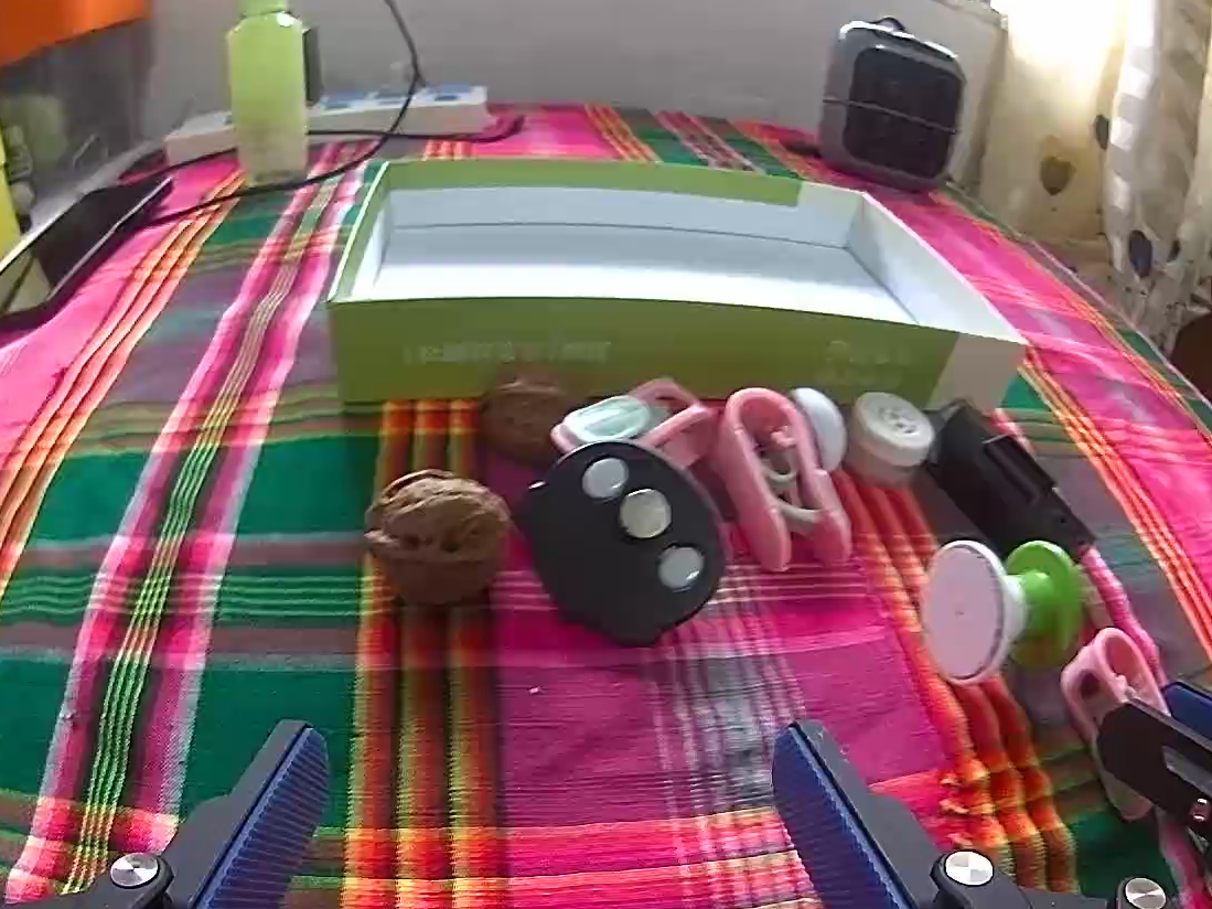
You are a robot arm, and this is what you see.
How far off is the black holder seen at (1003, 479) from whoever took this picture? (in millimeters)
172 millimeters

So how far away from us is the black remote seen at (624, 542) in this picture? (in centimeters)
14.8 centimeters

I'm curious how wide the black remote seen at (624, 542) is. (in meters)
0.043 meters

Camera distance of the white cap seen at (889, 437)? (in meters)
0.180 meters

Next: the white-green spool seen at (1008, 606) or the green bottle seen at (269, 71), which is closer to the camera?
the white-green spool

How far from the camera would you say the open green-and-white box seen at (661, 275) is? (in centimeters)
27.2 centimeters

